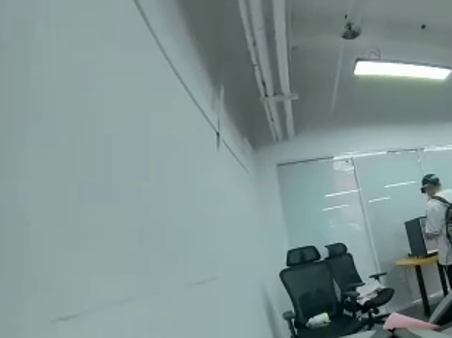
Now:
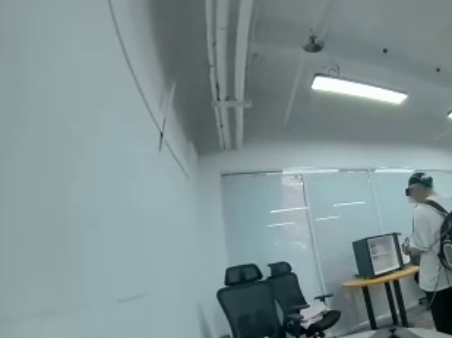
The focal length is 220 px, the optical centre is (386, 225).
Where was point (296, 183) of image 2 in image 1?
[347, 167]
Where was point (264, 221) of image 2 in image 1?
[319, 205]
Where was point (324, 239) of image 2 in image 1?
[377, 219]
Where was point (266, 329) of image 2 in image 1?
[325, 306]
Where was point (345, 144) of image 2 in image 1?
[393, 125]
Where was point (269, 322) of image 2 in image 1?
[328, 299]
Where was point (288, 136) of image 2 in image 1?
[336, 123]
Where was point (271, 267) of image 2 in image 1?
[328, 248]
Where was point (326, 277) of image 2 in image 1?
[381, 256]
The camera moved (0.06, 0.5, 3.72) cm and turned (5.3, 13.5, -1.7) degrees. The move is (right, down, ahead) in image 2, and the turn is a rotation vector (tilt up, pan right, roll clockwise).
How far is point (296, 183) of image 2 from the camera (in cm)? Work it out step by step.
In image 1: (347, 167)
Lens distortion: too large to triangulate
Estimated depth ≈ 290.5 cm
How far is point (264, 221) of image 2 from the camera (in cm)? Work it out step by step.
In image 1: (319, 205)
Lens distortion: too large to triangulate
Estimated depth ≈ 258.4 cm
